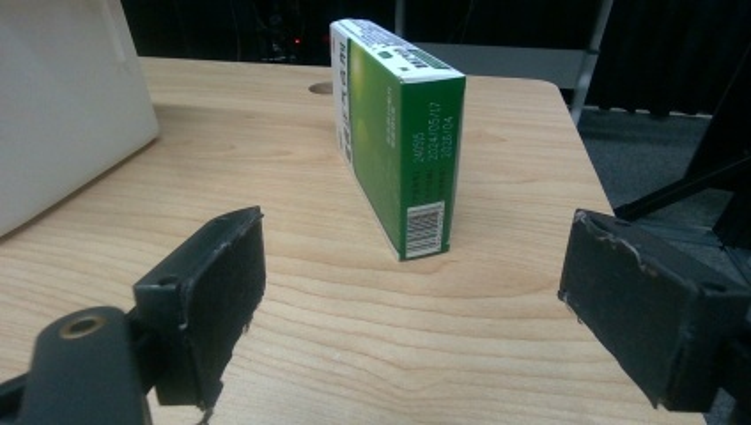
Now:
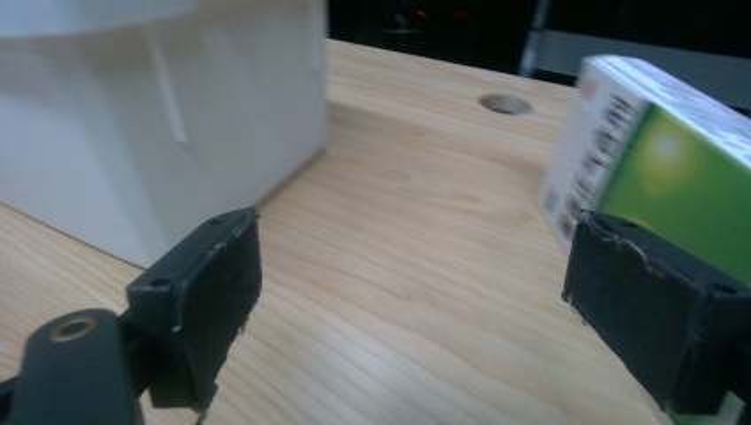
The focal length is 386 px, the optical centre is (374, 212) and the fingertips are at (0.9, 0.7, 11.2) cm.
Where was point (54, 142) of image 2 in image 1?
out of view
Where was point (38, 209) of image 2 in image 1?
out of view
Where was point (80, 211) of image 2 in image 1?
out of view
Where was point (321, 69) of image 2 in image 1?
[132, 64]
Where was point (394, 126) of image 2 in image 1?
[228, 115]
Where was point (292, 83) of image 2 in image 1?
[100, 73]
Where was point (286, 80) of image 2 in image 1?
[92, 71]
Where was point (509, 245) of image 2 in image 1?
[309, 177]
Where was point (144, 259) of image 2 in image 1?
out of view
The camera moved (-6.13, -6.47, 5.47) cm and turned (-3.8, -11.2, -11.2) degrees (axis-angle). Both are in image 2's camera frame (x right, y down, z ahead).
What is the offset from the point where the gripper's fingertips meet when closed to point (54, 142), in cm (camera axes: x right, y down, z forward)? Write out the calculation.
Same point in image 1: out of view, so can't triangulate
Depth ≈ 15.1 cm
Right of the camera ≈ -12.7 cm
Down from the camera ≈ -2.7 cm
Offset = (right, down, depth) − fingertips = (-12.7, -2.7, 15.1) − (0.9, 0.7, 11.2) = (-13.6, -3.4, 3.9) cm
Between the fingers? no
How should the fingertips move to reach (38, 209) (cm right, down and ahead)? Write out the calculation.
Same point in image 1: out of view, so can't triangulate
Depth ≈ 20.6 cm
Right of the camera ≈ -18.2 cm
Down from the camera ≈ -0.1 cm
Offset = (right, down, depth) − fingertips = (-18.2, -0.1, 20.6) − (0.9, 0.7, 11.2) = (-19.1, -0.8, 9.4) cm
Between the fingers? no
